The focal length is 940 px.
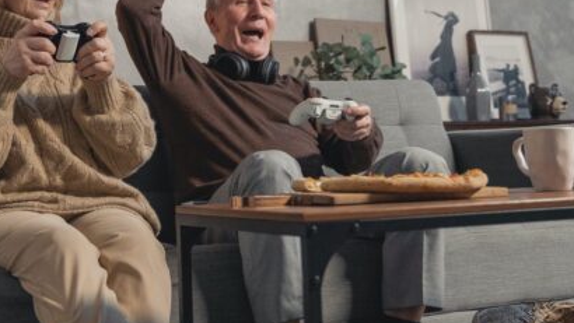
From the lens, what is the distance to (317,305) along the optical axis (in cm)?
113

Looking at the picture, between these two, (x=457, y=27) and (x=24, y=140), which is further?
(x=457, y=27)

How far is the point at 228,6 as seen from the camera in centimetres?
231

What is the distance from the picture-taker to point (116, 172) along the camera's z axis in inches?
74.1

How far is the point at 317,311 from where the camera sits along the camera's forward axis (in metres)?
1.13

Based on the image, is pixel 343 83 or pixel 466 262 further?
pixel 343 83

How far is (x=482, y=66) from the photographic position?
12.5 feet

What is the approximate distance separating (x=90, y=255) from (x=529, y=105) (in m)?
2.64

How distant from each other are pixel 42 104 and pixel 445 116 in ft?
7.16

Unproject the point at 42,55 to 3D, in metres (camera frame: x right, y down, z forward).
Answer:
(-0.43, -0.19, 1.63)

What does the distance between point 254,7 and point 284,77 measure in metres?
0.21

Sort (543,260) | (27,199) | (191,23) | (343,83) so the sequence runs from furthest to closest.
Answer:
(191,23), (343,83), (543,260), (27,199)

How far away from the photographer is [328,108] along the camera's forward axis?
1.75 metres

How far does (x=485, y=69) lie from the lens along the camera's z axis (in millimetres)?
3830

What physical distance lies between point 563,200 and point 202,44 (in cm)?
233

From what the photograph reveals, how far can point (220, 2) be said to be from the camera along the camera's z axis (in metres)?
2.33

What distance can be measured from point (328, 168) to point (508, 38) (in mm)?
1828

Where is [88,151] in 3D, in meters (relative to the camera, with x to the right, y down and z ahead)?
(-0.39, -0.02, 1.86)

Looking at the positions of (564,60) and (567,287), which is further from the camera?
(564,60)

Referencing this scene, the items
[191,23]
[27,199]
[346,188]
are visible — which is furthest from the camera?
[191,23]

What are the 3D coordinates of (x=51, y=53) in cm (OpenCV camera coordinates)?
(-42, -19, 165)

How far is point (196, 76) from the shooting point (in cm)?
215

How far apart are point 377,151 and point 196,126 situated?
0.44 m
